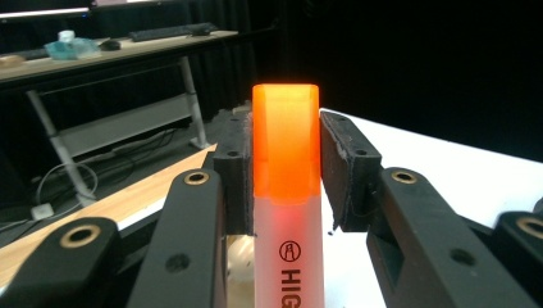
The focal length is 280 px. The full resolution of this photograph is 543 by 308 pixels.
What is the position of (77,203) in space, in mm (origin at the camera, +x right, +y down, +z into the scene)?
(-1033, 264, 1472)

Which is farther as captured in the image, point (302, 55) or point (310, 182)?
point (302, 55)

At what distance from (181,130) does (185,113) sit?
0.401 meters

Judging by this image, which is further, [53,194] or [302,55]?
[53,194]

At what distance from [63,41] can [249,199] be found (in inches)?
48.65

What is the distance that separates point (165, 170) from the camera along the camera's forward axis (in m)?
0.472

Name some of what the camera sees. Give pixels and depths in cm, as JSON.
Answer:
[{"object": "highlighter", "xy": [286, 193], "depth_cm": 10.0}]

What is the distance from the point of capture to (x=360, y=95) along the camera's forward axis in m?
1.033

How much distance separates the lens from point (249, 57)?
231.2cm

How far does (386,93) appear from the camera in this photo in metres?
0.933

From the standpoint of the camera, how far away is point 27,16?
1140mm

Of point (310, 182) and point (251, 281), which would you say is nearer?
point (310, 182)

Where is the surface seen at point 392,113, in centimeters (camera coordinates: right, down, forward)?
(41.3, -13.7, 93.7)

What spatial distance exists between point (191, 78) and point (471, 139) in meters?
1.425

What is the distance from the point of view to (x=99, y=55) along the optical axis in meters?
1.005

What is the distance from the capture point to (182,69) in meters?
1.623

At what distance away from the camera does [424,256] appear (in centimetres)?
5.3

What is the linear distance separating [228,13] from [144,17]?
0.623 m
